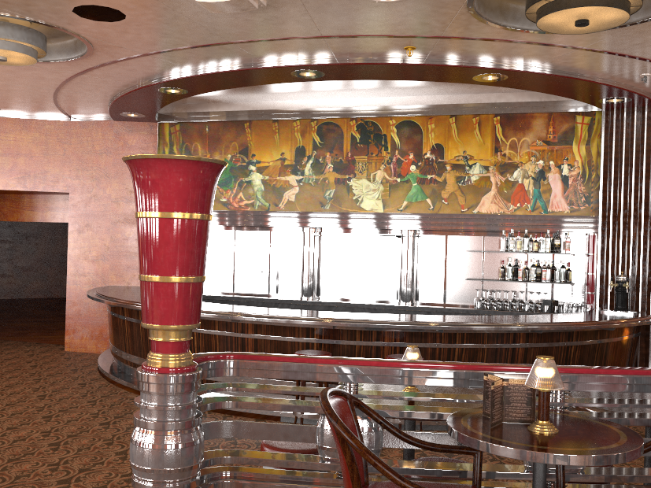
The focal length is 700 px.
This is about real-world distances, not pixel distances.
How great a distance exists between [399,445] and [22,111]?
9266 mm

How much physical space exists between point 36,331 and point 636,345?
10358 mm

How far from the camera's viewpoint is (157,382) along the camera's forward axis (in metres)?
2.46

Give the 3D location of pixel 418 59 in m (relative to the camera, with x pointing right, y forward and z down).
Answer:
(0.91, 6.90, -1.81)

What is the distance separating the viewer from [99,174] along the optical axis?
1055 cm

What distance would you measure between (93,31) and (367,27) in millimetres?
2460

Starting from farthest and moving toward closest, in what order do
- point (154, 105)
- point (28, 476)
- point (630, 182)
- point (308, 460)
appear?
1. point (154, 105)
2. point (630, 182)
3. point (28, 476)
4. point (308, 460)

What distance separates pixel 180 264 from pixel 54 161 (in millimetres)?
9059

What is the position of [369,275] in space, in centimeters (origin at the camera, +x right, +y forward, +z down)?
(62, 992, 45)

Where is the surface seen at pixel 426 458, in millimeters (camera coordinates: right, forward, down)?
(467, 3245, 995)

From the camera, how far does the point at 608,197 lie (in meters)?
8.78

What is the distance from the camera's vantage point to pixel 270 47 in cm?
664

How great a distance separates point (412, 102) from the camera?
9.52 metres

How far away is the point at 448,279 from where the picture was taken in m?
9.62

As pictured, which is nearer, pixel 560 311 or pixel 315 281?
pixel 560 311

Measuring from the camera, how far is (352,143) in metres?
9.80

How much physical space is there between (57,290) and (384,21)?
1785 cm

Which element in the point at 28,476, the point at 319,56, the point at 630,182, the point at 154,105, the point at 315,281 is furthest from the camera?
the point at 315,281

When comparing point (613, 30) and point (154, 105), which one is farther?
point (154, 105)

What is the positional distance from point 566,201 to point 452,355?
10.8ft

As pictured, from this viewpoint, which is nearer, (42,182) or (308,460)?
(308,460)

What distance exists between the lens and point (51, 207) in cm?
1131

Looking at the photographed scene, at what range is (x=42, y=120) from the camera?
10614 mm
